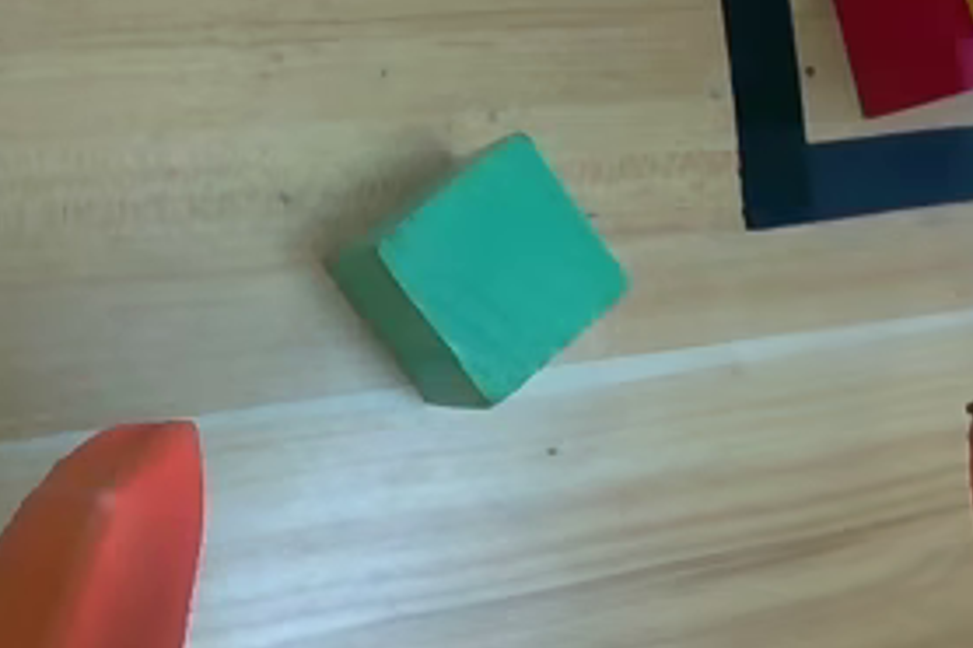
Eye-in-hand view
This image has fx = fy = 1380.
is the green cube at (481, 267) thinner than 13 centimeters across
(Y/N) -> Y.
What's the range from the camera to the green cube at (481, 267) in cm? Round it. Tell me briefly. -> It's roughly 27 centimeters from the lens.
